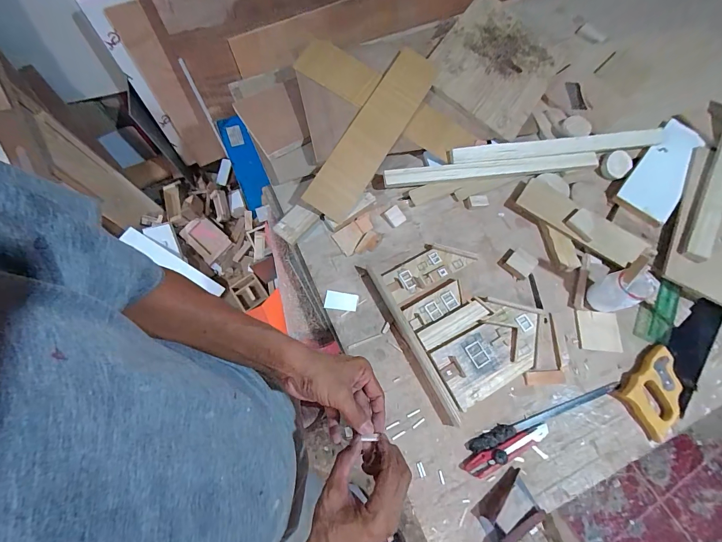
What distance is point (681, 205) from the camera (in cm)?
74.9

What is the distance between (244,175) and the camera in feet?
4.716

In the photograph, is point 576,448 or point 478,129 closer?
point 576,448

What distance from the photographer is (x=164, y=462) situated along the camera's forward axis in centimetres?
23.3

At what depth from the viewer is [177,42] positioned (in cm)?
115.0

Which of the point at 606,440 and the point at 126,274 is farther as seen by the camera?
the point at 606,440

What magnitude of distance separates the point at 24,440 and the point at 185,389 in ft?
0.362

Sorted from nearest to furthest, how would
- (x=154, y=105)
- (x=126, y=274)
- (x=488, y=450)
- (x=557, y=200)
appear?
(x=126, y=274)
(x=488, y=450)
(x=557, y=200)
(x=154, y=105)

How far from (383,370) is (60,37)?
161.1 cm

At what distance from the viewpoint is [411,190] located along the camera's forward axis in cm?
75.9

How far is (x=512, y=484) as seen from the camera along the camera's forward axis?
0.566m

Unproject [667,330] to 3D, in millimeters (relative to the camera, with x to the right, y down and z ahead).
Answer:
(611, 119, 667)

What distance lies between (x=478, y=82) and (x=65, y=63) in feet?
4.951

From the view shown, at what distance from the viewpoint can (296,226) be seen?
2.383 feet

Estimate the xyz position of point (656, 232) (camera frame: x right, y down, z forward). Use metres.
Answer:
(0.646, -0.084, 0.732)

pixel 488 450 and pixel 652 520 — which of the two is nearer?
pixel 488 450

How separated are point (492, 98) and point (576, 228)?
357 millimetres

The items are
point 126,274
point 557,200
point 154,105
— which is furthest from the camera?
point 154,105

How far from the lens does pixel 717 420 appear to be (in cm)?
119.3

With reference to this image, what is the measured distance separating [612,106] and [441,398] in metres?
0.852

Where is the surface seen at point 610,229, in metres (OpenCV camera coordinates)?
(0.559, -0.094, 0.750)

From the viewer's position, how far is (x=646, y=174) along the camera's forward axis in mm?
777

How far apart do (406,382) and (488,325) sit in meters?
0.190
